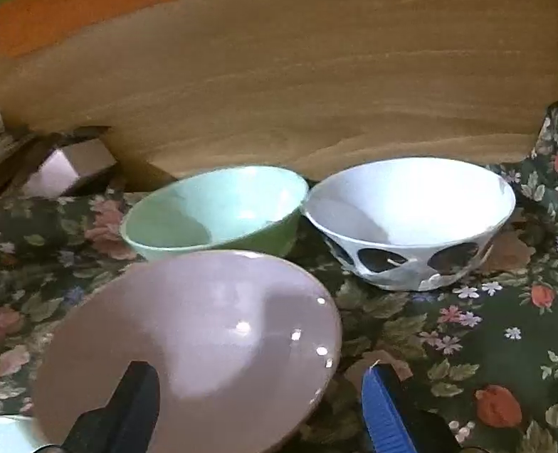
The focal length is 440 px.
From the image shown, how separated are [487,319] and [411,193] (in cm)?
13.1

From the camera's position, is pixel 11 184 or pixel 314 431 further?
pixel 11 184

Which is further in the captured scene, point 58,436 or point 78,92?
point 78,92

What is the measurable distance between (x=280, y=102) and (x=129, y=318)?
0.736ft

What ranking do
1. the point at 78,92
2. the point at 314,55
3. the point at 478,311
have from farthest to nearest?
the point at 78,92, the point at 314,55, the point at 478,311

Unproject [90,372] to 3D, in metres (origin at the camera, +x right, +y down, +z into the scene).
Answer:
(-0.107, 0.082, 0.224)

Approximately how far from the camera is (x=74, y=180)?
0.361 metres

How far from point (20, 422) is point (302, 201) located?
0.231 metres

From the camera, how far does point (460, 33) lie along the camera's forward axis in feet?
1.016

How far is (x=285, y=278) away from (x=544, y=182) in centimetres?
25.8

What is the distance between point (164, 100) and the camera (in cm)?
38.6

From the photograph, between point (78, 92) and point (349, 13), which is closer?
point (349, 13)

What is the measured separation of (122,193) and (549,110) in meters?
0.387

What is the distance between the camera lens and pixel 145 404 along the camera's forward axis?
0.093 meters

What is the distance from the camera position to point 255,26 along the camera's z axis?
13.27 inches

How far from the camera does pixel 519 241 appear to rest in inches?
11.67

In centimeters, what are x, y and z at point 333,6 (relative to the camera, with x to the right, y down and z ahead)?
(4.4, -17.6, 31.7)

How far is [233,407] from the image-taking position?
0.742 ft

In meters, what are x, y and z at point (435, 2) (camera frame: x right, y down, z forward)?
(0.123, -0.179, 0.299)

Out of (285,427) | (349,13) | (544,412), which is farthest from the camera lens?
(349,13)

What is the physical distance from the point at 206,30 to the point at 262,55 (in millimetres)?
52

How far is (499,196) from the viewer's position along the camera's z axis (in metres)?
0.280

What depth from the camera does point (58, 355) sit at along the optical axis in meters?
0.215
